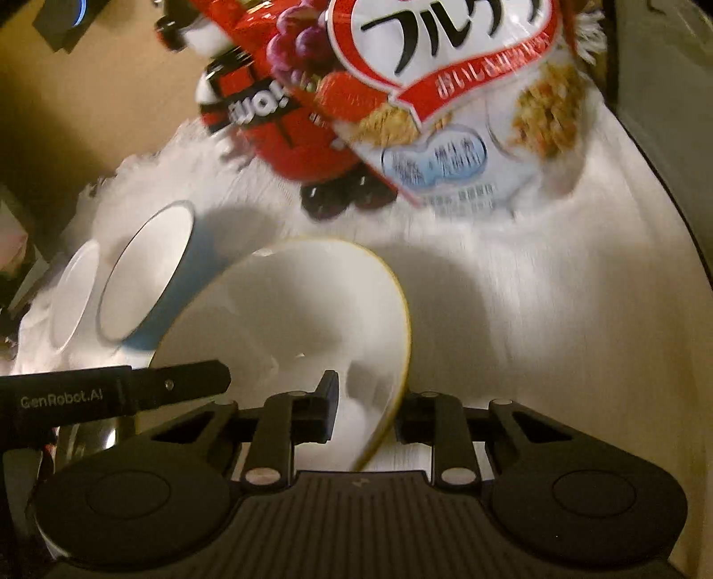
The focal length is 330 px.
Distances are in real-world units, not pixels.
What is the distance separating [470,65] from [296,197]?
20.7 cm

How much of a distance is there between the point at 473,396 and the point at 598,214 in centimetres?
14.2

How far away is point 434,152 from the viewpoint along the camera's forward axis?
0.531 ft

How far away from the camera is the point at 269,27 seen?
117 mm

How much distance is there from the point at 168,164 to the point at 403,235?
0.298m

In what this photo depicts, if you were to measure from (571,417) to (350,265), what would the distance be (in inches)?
5.16

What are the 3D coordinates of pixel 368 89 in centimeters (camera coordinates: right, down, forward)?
(0.5, -10.5, 14.2)

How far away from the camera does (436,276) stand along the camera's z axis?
0.671ft

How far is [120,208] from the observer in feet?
1.170

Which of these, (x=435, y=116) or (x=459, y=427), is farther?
(x=435, y=116)

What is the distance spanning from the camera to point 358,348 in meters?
0.150

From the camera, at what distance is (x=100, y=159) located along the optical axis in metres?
0.350

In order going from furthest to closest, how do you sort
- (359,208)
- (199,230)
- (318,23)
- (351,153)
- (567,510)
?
(359,208)
(199,230)
(351,153)
(318,23)
(567,510)

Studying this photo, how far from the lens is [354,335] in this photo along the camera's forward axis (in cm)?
15.2

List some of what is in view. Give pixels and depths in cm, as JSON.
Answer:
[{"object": "white fringed cloth", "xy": [534, 284], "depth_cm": 17.3}]

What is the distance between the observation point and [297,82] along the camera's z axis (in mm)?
142

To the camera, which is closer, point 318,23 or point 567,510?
point 567,510

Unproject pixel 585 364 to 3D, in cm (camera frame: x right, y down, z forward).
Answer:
(11.6, 3.2, 14.1)
